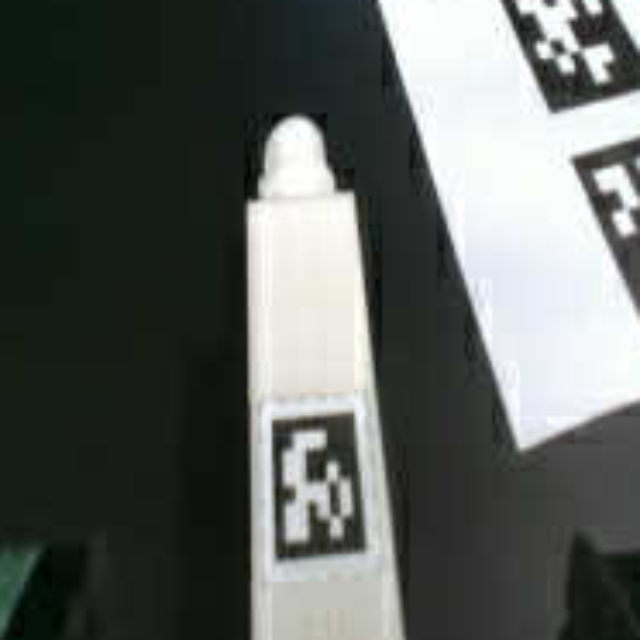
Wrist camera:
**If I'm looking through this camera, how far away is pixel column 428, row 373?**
roughly 16.9 centimeters

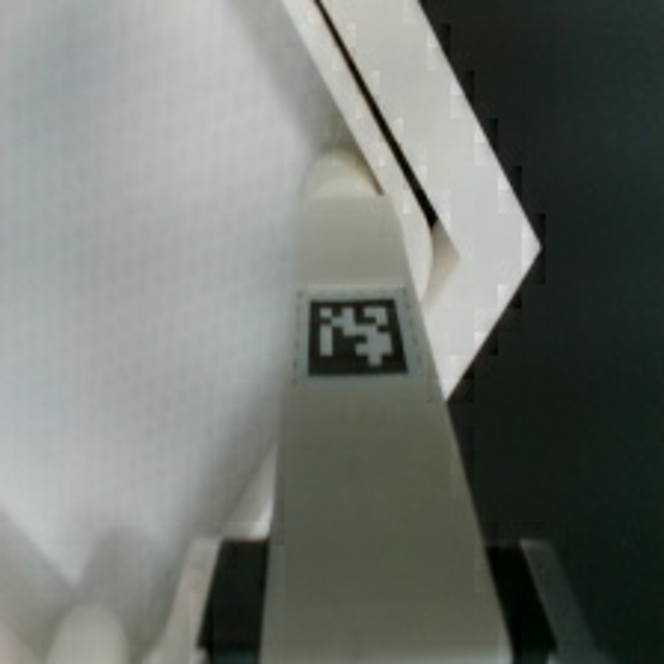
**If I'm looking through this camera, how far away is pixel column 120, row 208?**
roughly 17.6 centimeters

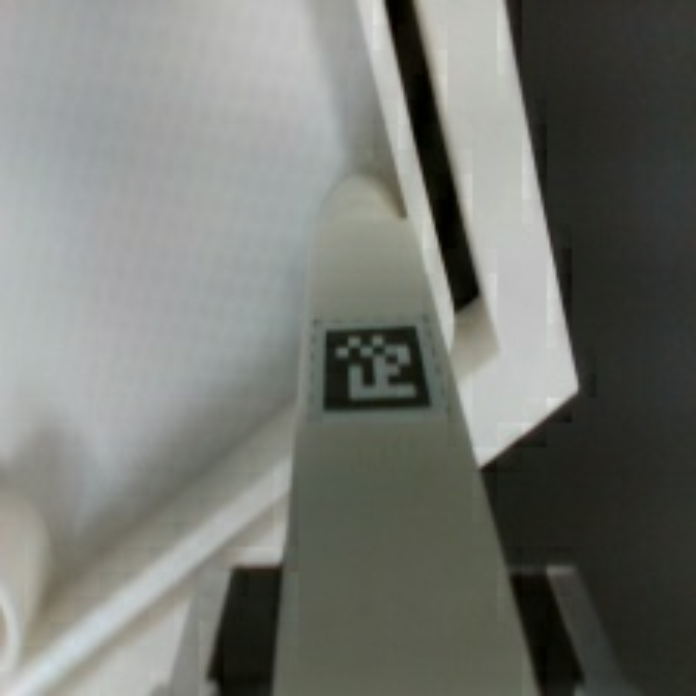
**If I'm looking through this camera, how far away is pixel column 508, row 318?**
roughly 15.3 centimeters

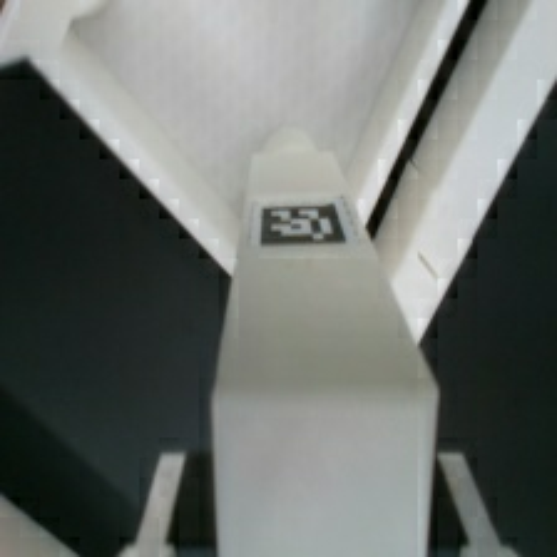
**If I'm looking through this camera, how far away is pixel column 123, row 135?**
roughly 14.3 centimeters

